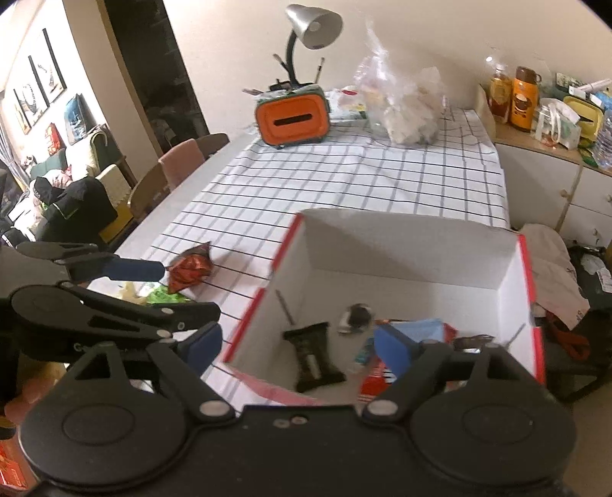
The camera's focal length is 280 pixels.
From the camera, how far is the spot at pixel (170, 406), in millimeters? 53 mm
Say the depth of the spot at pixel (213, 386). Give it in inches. 12.9 in
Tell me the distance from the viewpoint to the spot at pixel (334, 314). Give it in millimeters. 365 mm
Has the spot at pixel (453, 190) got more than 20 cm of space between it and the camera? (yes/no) yes
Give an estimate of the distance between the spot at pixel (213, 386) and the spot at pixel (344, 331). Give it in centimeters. 18.2 cm
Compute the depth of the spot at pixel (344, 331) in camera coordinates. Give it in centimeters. 34.3 cm
